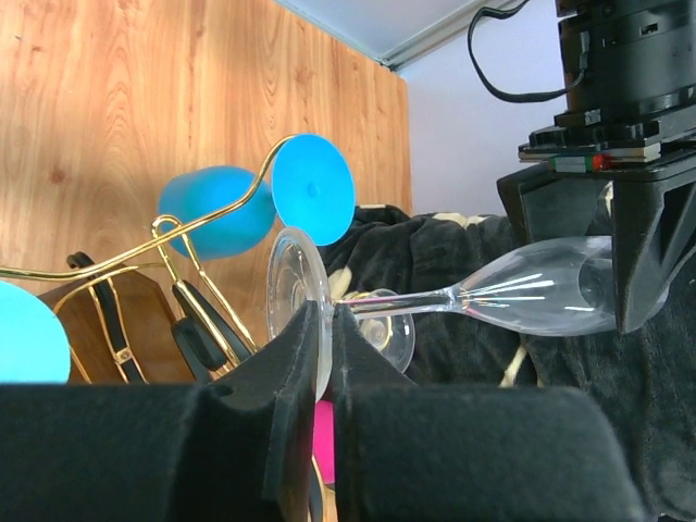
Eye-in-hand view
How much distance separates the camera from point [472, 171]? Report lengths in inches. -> Maybe 29.5in.
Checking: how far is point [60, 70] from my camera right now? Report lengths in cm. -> 43.6cm from the camera.
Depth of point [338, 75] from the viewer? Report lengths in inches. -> The depth is 29.0in.
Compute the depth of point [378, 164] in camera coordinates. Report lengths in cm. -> The depth is 78.2cm.
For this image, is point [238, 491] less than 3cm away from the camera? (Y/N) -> N.
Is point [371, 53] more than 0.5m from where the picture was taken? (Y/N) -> Y.
